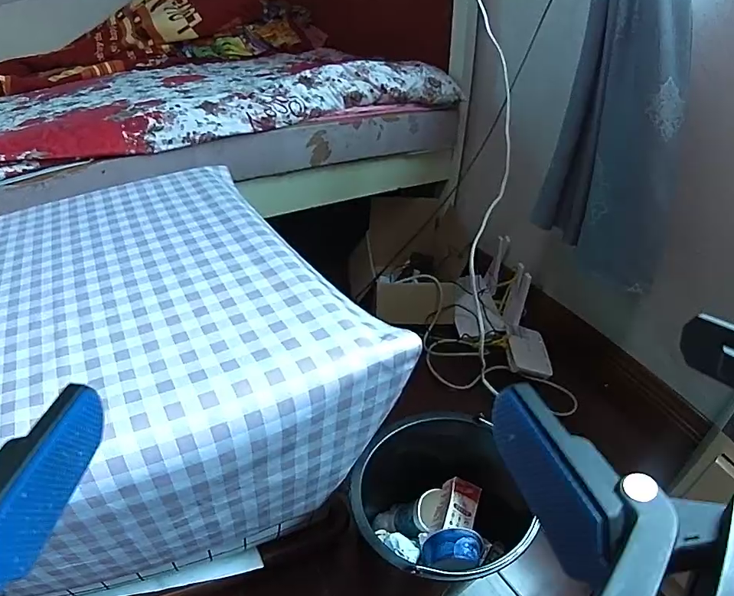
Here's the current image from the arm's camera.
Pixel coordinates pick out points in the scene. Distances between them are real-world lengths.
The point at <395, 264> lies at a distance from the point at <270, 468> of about 0.931 m.
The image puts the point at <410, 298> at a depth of 1.093 m.
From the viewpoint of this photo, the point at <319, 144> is 0.953 m away.
